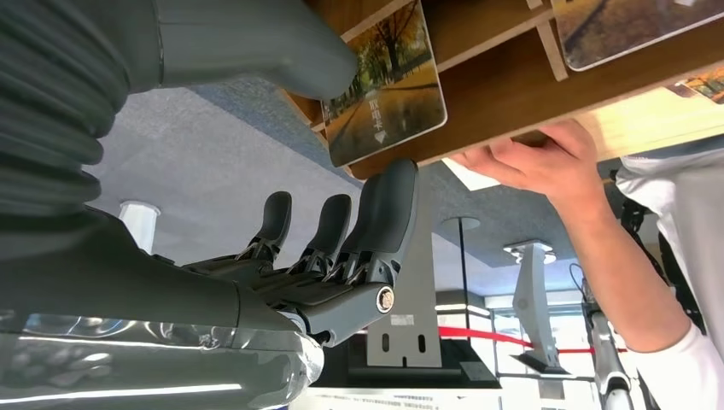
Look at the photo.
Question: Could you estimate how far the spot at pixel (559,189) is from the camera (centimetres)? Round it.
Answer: 36 centimetres

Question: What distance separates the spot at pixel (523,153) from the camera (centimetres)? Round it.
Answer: 33 centimetres

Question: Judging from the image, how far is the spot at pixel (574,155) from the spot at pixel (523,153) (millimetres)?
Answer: 49 millimetres

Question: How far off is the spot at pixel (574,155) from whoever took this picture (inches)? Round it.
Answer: 13 inches

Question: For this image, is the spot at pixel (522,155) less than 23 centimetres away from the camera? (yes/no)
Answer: No

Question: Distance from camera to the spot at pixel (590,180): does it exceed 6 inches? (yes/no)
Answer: Yes

